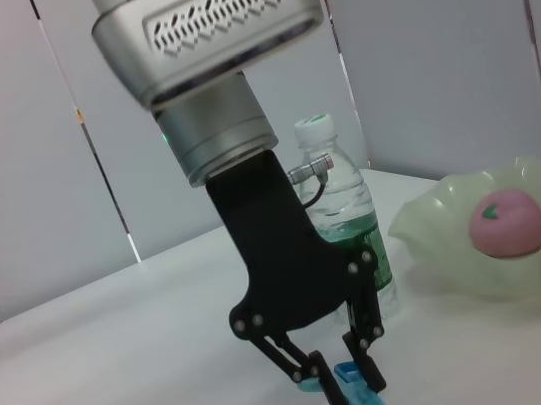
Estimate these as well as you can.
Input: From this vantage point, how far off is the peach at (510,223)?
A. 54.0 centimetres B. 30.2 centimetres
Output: A
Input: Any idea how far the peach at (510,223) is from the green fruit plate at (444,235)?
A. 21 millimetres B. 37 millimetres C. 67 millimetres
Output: C
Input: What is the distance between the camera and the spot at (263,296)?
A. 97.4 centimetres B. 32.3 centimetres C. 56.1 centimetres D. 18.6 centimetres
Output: B
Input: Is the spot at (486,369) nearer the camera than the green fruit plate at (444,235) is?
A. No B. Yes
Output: B
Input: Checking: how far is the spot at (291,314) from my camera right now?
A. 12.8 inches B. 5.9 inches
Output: A
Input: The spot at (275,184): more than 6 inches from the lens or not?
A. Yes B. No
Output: A
